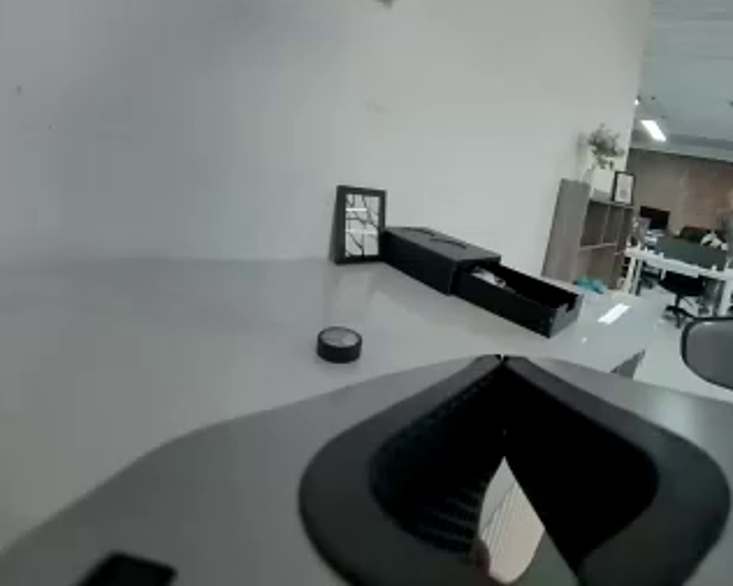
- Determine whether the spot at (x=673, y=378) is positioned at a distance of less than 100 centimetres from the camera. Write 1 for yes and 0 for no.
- 0
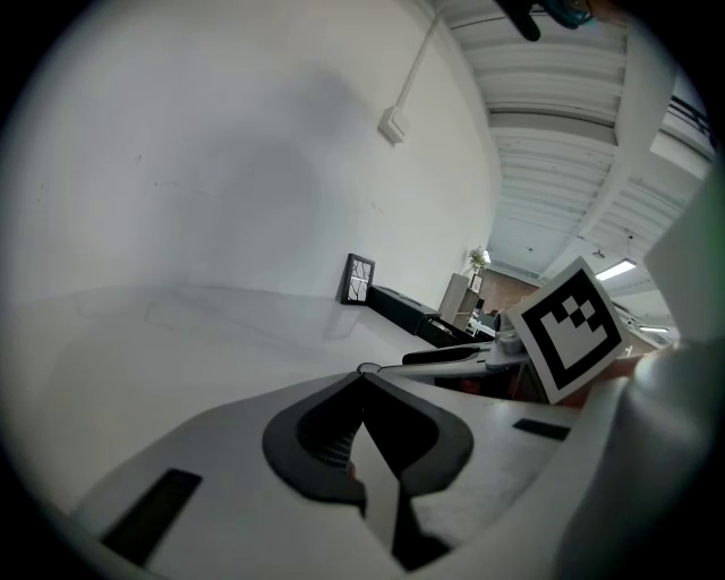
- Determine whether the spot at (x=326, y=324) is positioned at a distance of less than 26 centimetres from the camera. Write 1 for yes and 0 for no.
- 0
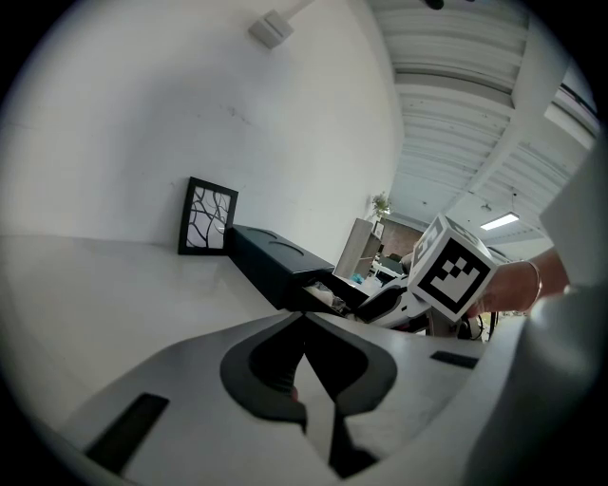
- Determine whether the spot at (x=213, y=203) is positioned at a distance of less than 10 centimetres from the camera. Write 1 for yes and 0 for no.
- 0
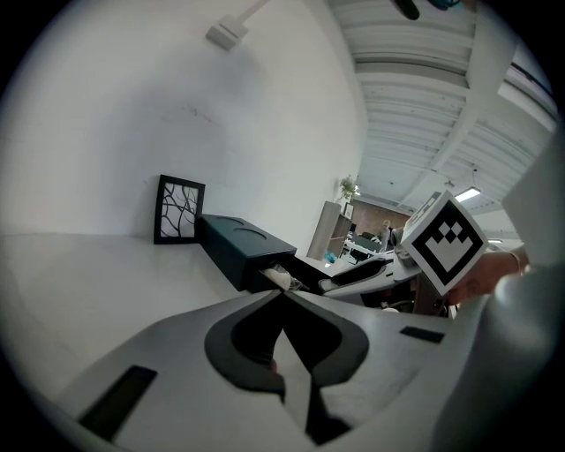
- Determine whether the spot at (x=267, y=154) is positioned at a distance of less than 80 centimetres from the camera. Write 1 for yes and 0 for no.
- 1
